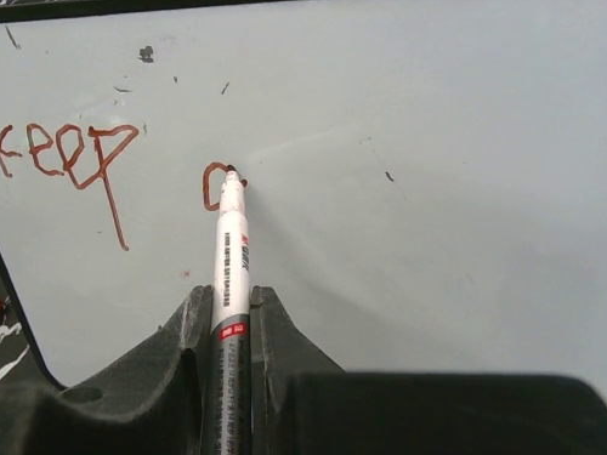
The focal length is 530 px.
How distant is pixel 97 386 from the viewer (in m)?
0.075

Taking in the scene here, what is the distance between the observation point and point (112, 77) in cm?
18.6

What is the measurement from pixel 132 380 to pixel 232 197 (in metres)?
0.098

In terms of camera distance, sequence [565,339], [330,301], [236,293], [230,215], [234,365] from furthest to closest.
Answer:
[330,301] → [565,339] → [230,215] → [236,293] → [234,365]

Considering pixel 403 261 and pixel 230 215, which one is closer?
pixel 230 215

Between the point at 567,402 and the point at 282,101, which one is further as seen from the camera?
the point at 282,101

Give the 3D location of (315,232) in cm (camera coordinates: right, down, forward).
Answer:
(0.4, 0.2, 19.4)

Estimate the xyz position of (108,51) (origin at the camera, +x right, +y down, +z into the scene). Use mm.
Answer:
(-69, -62, 181)

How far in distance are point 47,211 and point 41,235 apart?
0.016 meters

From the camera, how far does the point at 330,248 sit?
0.196 meters

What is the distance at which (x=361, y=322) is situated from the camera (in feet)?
0.687

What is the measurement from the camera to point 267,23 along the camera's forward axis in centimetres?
16.2

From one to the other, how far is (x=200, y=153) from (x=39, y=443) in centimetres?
16.3

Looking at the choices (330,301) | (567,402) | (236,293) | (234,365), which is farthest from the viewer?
(330,301)

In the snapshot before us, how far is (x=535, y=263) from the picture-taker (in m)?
0.176

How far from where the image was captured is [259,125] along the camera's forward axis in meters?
0.180

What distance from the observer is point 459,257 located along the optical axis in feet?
0.600

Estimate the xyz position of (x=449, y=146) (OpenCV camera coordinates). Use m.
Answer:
(0.044, -0.025, 0.165)

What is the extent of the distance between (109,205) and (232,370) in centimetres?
13.3

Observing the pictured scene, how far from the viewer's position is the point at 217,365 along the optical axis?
0.111 m

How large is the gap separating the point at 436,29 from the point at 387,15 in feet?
0.046

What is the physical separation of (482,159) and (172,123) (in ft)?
0.346
